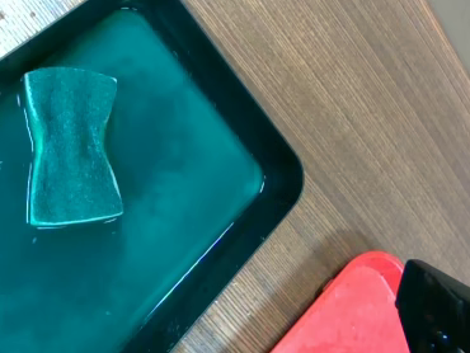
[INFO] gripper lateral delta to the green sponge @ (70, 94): 7.1cm left.
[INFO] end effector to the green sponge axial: 15.4cm.
